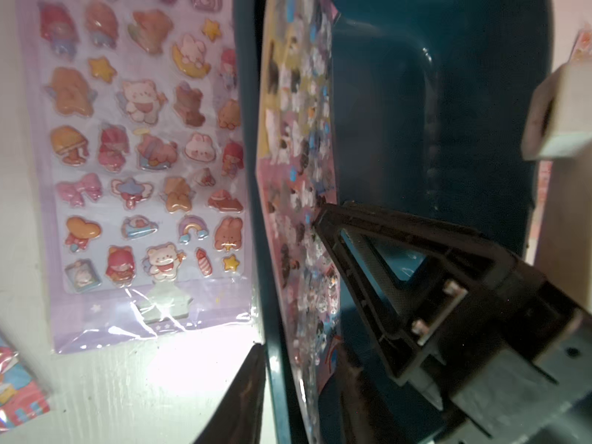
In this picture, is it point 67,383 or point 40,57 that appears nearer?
point 40,57

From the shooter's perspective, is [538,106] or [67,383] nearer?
[538,106]

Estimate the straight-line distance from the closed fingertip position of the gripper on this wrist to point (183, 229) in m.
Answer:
0.087

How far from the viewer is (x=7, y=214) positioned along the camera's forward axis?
0.109 meters

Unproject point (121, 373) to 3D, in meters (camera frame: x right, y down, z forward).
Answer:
(-0.096, 0.078, 0.139)

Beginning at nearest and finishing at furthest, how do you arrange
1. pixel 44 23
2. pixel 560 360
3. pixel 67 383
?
pixel 560 360, pixel 44 23, pixel 67 383

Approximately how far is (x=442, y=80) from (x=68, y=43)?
20.8cm

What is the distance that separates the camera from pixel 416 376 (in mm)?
100

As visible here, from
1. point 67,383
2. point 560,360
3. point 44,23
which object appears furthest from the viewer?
point 67,383

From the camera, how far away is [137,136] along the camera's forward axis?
0.121m

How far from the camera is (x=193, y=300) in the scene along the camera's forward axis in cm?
14.5

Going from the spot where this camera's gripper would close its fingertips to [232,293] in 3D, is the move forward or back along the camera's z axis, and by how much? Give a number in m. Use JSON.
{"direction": "forward", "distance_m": 0.056}

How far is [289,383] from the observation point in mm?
100

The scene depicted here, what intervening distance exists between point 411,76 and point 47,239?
0.224 metres

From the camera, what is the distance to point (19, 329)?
118 millimetres

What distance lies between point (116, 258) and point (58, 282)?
0.084 ft

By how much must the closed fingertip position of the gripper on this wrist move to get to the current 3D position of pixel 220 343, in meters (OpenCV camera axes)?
(-0.049, 0.022, 0.061)

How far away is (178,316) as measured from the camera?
0.144 m

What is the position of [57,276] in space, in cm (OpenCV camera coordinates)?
(-11.3, 2.4, 12.0)

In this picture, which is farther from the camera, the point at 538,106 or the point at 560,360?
the point at 538,106

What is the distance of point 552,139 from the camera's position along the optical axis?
0.094 m

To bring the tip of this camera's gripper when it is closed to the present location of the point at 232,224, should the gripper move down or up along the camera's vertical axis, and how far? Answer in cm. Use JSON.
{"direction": "up", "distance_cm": 4.8}

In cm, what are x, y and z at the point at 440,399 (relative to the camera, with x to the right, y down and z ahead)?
(5.7, 6.5, 9.7)

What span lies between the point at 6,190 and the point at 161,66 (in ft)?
0.271

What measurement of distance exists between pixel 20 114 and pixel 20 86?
0.010 m

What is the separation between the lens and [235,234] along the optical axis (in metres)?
0.146

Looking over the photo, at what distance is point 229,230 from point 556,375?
144 millimetres
